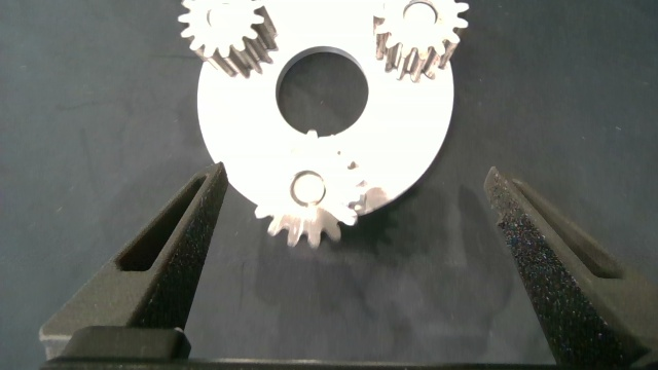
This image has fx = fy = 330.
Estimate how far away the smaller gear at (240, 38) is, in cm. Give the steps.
Physical size ≈ 4.2 cm
Opposite edges: (186, 38), (273, 38)
Size in pixels = 273 - 186 = 87 px
Depth = focal length * physical size / size in pixels = 330 * 4.2 / 87 = 15.9 cm
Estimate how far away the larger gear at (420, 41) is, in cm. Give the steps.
Physical size ≈ 3.7 cm
Opposite edges: (376, 41), (459, 41)
Size in pixels = 459 - 376 = 83 px
Depth = focal length * physical size / size in pixels = 330 * 3.7 / 83 = 14.7 cm
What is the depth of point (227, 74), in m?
0.175
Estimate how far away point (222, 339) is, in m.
0.184
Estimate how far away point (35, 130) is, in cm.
20.4
